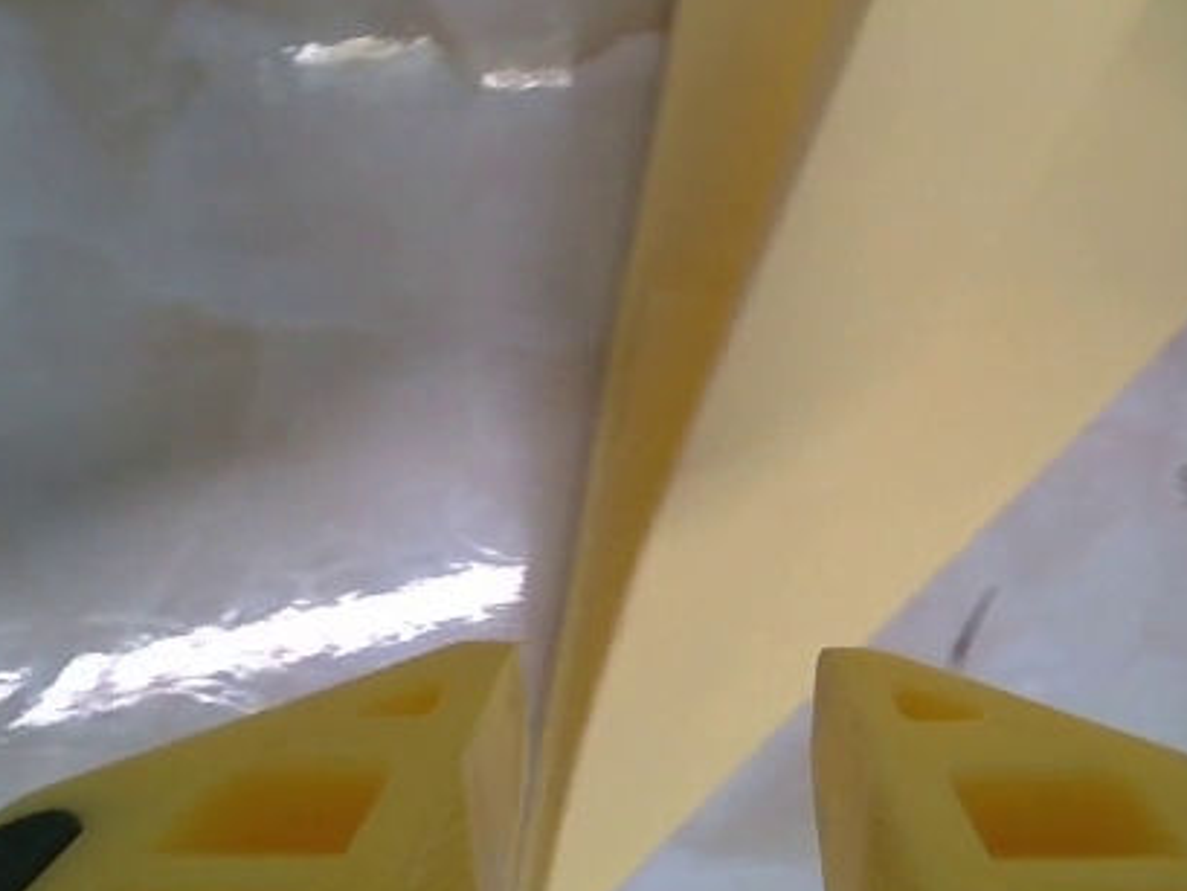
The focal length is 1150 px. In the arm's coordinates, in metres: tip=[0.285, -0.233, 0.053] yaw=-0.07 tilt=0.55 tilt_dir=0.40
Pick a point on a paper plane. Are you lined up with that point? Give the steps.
Paper plane: pixel (973, 155)
Going straight down, the gripper lands at: (501, 518)
Error right in the image: about 0.064 m
Error up in the image: about 0.038 m
Image right, in the arm's axes = (cos(yaw), sin(yaw)) = (cos(-0.07), sin(-0.07)) = (0.998, -0.070)
Image up, in the arm's axes = (-sin(yaw), cos(yaw)) = (0.070, 0.998)
Move = error right * image right + error up * image up = 0.064 * (0.998, -0.070) + 0.038 * (0.070, 0.998) = (0.067, 0.033) m
Target = tip + move = (0.285, -0.233) + (0.067, 0.033) = (0.352, -0.200) m
Length of the move = sqrt(0.067^2 + 0.033^2) = 0.075 m
Lined up (within 0.02 m)? 0.075 >= 0.02, so no
